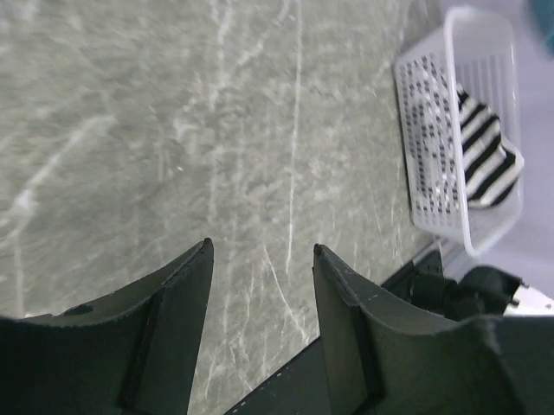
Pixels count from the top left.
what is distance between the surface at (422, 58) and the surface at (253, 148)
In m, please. roughly 0.298 m
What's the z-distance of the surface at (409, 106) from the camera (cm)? roughly 51.6 cm
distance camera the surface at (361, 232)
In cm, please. roughly 49.0 cm
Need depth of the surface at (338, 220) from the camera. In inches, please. roughly 18.0 in
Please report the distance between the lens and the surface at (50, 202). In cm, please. roughly 25.0 cm
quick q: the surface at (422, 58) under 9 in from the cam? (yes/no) no
